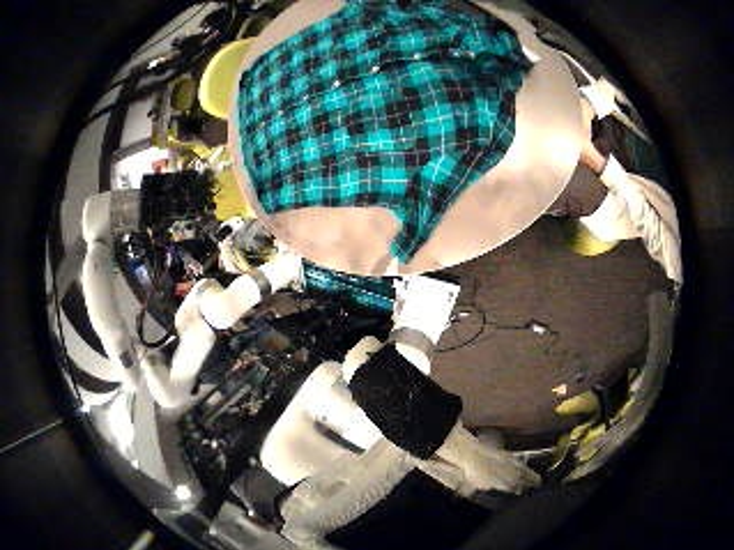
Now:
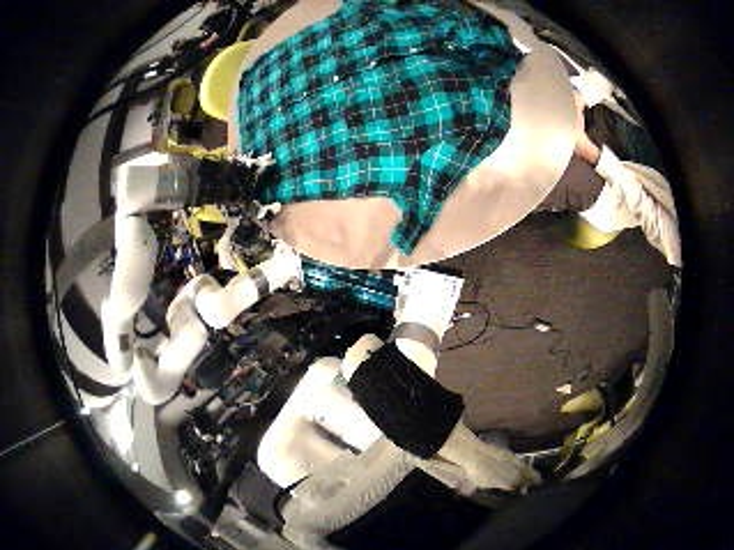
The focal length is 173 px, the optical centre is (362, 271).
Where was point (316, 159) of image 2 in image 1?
[317, 166]
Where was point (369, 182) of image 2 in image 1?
[369, 192]
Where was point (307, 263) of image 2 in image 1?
[308, 265]
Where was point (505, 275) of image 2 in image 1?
[503, 277]
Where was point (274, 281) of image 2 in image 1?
[276, 282]
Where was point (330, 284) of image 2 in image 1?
[330, 285]
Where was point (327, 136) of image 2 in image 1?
[328, 143]
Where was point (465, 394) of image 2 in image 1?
[463, 393]
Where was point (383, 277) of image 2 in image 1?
[382, 281]
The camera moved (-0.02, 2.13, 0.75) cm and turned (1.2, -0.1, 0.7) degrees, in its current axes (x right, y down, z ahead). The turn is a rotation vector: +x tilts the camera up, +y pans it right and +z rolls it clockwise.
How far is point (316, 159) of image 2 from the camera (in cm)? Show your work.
Same point in image 1: (317, 166)
Lens distortion: too large to triangulate
Depth ≈ 29.9 cm
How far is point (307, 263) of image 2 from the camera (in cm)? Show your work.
Same point in image 1: (308, 265)
Lens distortion: small
Without the rotation = (308, 265) rotated by (-1.2, 0.1, -0.7) degrees = (308, 269)
Parallax in y = 269 - 263 = 6 px, too small to triangulate
Depth ≈ 55.4 cm
